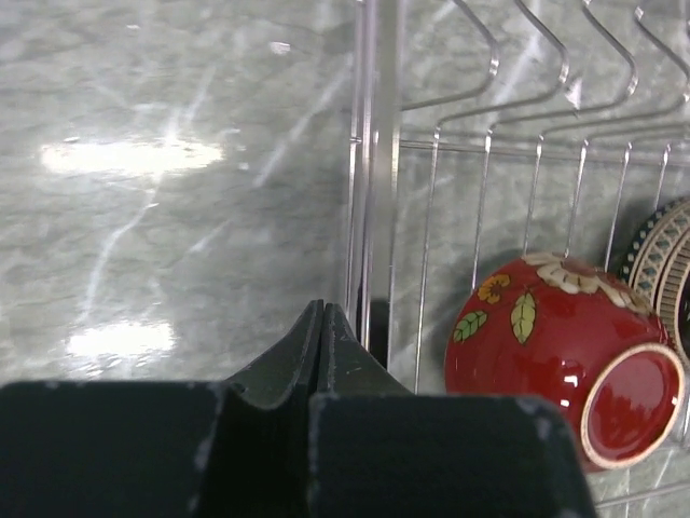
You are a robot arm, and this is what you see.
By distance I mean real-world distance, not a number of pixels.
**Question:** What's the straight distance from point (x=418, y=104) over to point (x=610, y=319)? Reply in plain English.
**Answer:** The actual distance between point (x=418, y=104) and point (x=610, y=319) is close to 0.141 m.

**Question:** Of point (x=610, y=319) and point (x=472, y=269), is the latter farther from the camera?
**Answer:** yes

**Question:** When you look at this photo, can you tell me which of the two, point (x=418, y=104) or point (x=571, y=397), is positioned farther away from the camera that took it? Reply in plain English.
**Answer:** Of point (x=418, y=104) and point (x=571, y=397), the camera is farther from point (x=418, y=104).

